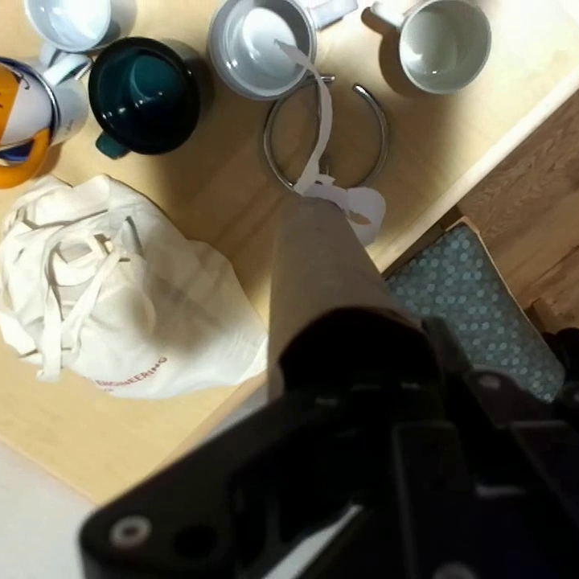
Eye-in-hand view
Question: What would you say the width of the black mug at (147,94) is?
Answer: 10.1 cm

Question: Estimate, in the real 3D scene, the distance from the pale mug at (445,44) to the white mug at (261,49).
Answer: 16.9 cm

